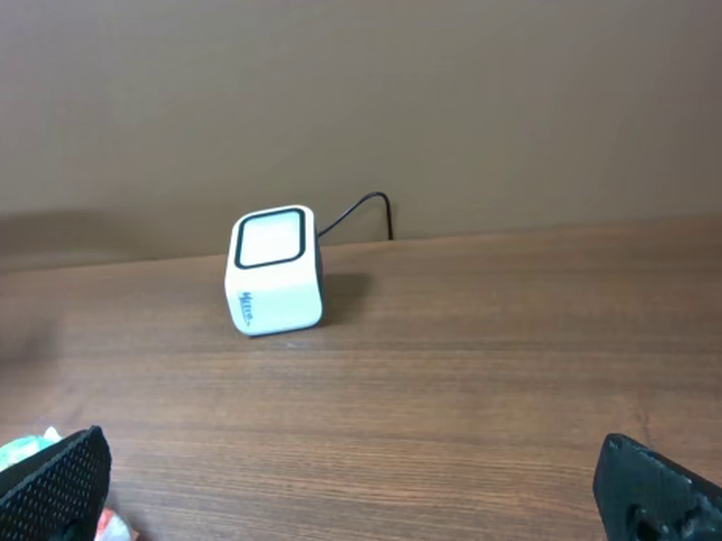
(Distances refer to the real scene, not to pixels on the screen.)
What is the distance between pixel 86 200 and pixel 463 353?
23.07 inches

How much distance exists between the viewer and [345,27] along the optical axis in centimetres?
52.9

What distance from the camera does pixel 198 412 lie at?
1.329 feet

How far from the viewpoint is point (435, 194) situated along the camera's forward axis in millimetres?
598

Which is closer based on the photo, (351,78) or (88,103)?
(351,78)

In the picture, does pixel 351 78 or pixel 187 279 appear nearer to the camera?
pixel 351 78

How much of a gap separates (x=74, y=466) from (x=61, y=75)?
692 mm

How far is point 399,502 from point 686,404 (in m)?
0.195

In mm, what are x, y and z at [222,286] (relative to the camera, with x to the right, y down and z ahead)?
(-169, 19, 612)

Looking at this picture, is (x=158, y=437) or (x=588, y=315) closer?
(x=158, y=437)

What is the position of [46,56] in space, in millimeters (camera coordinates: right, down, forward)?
(-392, -266, 617)

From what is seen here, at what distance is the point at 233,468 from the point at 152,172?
1.508ft

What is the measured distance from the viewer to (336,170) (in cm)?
61.0

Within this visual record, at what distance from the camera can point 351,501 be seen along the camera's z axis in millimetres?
305

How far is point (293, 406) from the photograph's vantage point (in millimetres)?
393

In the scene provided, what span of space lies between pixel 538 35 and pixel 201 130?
1.299 feet

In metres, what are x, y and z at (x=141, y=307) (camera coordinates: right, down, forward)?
(-0.263, 0.045, 0.599)

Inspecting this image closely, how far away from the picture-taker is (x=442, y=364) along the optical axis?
1.334 feet

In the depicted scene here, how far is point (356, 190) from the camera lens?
0.617m

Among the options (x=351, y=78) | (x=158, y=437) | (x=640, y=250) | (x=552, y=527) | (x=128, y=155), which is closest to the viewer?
(x=552, y=527)

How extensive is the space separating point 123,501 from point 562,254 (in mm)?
450

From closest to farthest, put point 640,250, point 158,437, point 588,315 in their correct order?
point 158,437
point 588,315
point 640,250

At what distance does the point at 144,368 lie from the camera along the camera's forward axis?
0.478 m
